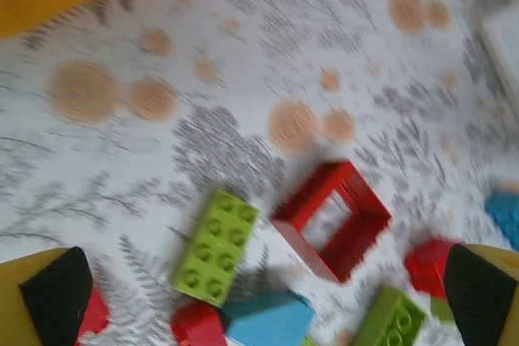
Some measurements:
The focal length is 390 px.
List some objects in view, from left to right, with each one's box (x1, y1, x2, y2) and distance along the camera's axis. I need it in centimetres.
- green toy brick: [172, 191, 260, 307]; 23.1 cm
- red toy block: [272, 161, 391, 283]; 27.5 cm
- red toy block: [405, 239, 458, 300]; 29.5 cm
- green toy brick: [430, 298, 455, 323]; 31.2 cm

